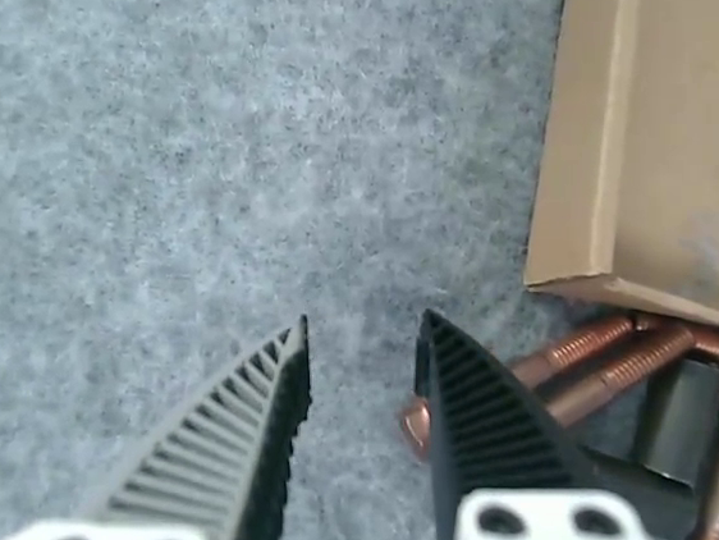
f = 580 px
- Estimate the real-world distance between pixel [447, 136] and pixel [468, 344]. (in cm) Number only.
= 7.8
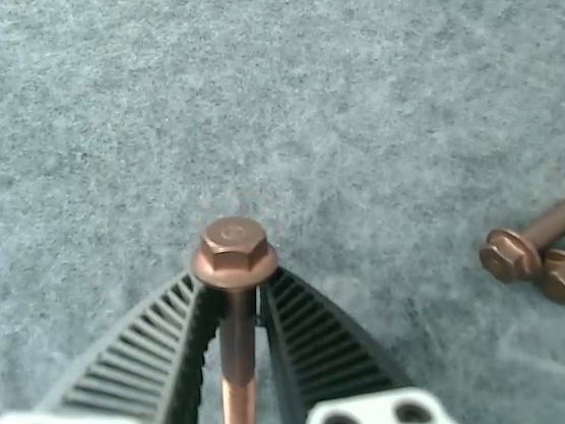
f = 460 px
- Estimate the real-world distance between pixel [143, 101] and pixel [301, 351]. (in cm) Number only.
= 14.5
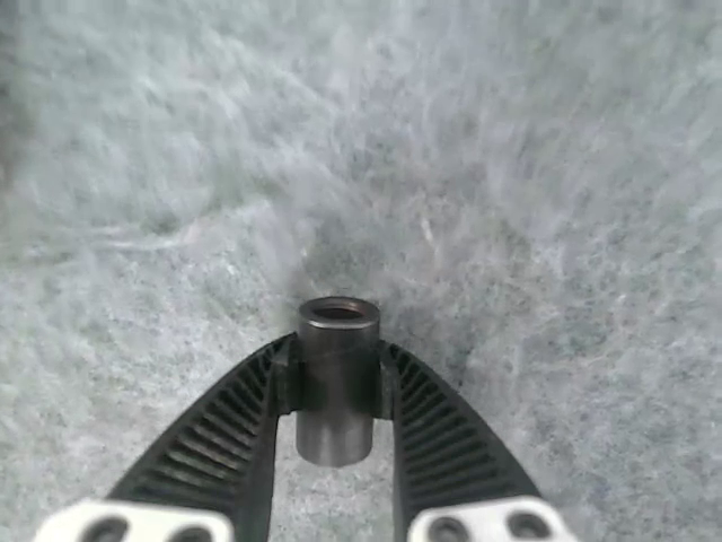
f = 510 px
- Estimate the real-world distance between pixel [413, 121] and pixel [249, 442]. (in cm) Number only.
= 7.4
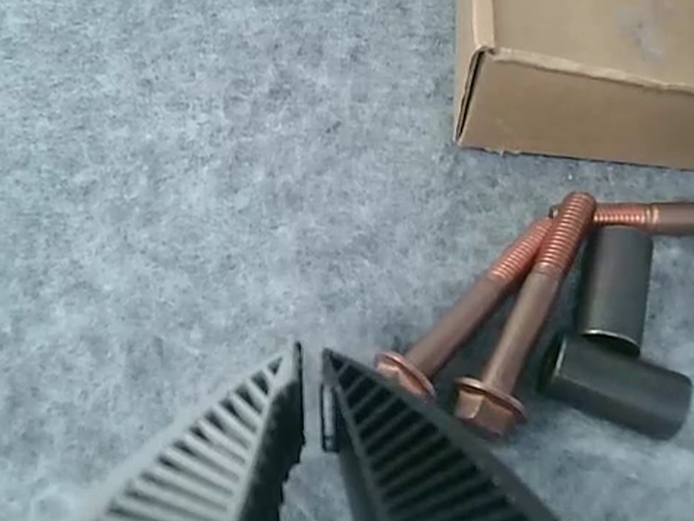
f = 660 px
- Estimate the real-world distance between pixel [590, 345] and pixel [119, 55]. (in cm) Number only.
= 17.9
